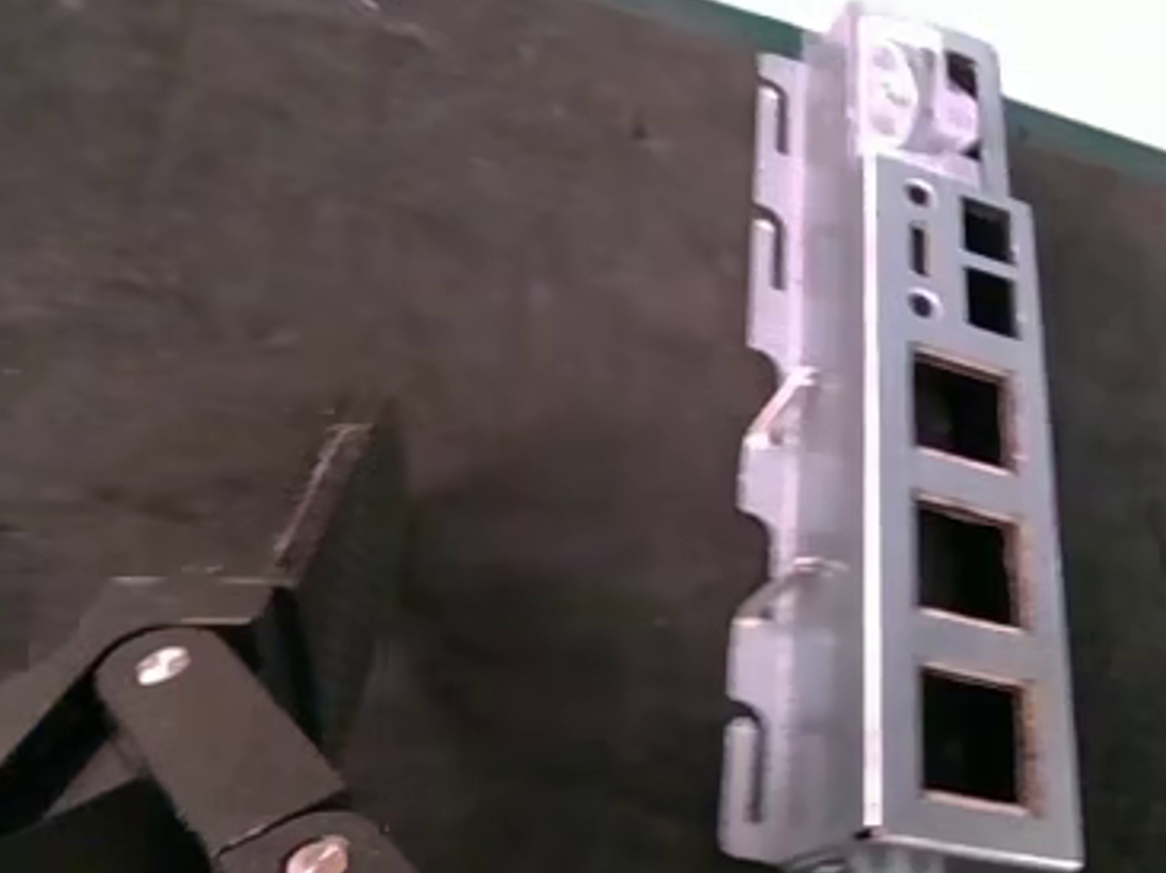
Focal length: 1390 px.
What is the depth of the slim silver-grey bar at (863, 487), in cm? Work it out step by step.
True size ≈ 4.1 cm
Opposite edges: (737, 487), (1056, 487)
Apparent size = 1056 - 737 = 319 px
Depth = focal length * true size / apparent size = 1390 * 4.1 / 319 = 17.9 cm
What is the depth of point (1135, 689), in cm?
19.8
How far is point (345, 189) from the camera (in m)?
0.18
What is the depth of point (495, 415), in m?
0.17
